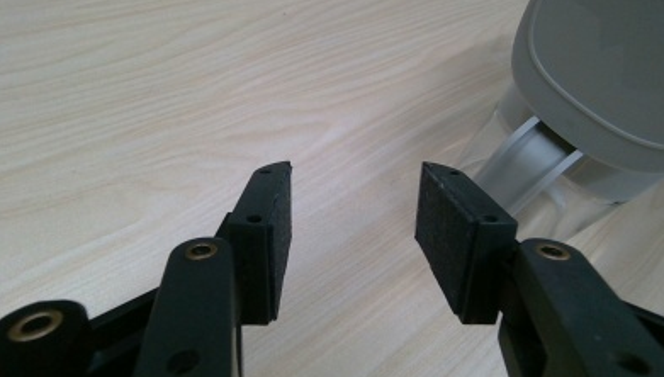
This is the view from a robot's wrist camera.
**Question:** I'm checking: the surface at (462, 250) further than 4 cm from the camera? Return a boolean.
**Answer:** True

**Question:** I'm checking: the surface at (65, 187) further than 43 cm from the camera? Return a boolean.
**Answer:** False

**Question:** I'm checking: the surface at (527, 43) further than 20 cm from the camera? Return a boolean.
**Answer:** False

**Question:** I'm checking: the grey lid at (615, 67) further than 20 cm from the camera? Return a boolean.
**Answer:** False

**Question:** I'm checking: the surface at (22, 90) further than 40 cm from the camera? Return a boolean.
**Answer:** False

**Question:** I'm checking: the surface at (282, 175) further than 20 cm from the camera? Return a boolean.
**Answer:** False

